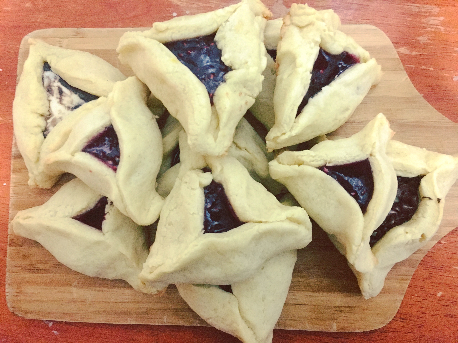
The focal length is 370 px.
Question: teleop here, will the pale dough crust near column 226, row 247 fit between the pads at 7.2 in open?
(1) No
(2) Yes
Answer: (2)

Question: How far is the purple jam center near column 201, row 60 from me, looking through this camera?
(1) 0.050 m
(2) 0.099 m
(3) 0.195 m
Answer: (3)

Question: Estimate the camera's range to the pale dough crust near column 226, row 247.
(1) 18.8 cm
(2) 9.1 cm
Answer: (1)

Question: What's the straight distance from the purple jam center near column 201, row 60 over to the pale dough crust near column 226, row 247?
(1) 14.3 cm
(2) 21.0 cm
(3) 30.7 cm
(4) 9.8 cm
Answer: (4)

